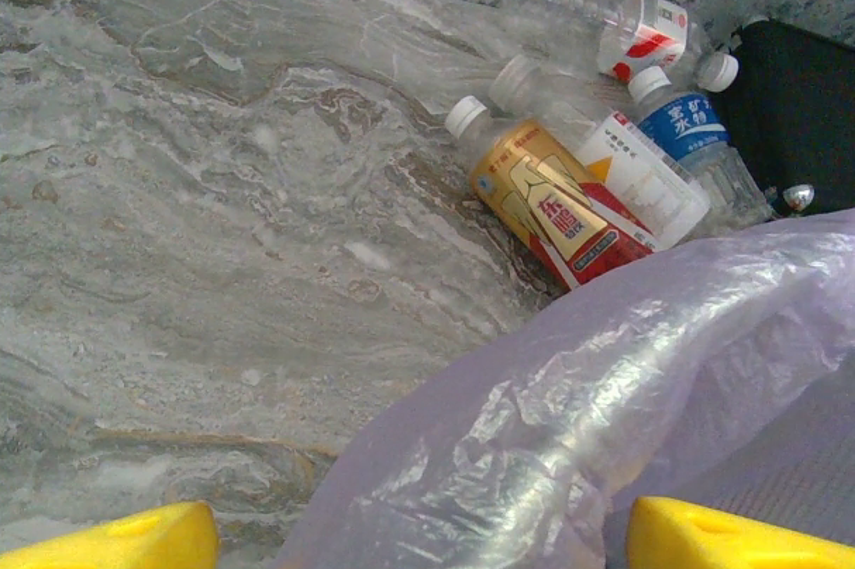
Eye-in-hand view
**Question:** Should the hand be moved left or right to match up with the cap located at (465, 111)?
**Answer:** Right

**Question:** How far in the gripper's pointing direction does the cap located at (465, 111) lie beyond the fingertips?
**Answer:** 35.3 centimetres

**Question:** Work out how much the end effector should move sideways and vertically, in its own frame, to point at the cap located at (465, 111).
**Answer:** 3.3 centimetres right, 3.8 centimetres up

